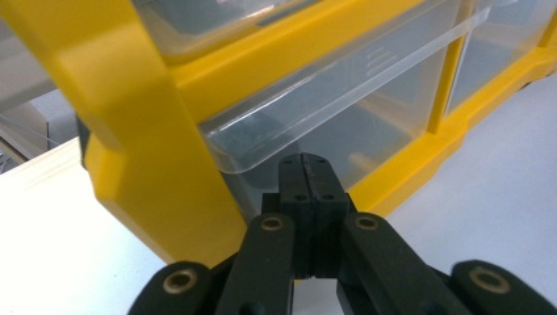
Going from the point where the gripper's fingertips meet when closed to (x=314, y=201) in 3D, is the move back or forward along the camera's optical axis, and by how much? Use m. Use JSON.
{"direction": "back", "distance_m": 0.037}

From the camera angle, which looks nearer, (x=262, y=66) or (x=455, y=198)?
(x=262, y=66)

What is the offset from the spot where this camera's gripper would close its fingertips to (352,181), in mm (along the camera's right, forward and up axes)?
(28, 33, -5)

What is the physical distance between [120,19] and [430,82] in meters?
0.14

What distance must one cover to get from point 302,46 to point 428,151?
116 mm

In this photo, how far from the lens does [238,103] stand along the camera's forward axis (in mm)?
71

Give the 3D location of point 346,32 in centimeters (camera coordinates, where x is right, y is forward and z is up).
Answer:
(1.9, 7.9, 3.5)

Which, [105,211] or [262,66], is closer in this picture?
[262,66]

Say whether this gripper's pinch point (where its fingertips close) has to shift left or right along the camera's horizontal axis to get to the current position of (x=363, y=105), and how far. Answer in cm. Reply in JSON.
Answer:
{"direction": "right", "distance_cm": 2.6}

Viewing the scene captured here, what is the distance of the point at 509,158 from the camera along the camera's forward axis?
17.2 cm

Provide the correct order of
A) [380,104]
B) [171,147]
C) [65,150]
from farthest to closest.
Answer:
[65,150] → [380,104] → [171,147]

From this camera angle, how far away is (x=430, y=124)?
6.25 inches

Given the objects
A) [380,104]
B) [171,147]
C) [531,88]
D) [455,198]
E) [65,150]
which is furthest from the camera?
[65,150]

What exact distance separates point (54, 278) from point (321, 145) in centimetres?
18.9

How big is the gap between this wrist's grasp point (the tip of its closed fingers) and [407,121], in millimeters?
70

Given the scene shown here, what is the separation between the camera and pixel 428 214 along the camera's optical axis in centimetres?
15.7

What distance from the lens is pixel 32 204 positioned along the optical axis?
0.748ft

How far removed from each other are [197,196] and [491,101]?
0.635 ft

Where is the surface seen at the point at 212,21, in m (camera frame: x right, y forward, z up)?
(-0.015, 0.064, 0.031)

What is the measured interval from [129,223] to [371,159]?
0.12m

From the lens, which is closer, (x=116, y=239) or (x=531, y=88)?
(x=116, y=239)

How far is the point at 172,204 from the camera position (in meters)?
0.07

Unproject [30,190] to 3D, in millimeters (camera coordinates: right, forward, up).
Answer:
(-210, 240, -28)

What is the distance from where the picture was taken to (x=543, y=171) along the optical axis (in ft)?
0.53

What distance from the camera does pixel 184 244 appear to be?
77mm

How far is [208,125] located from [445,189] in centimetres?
15.2

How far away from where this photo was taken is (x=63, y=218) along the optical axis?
210 mm
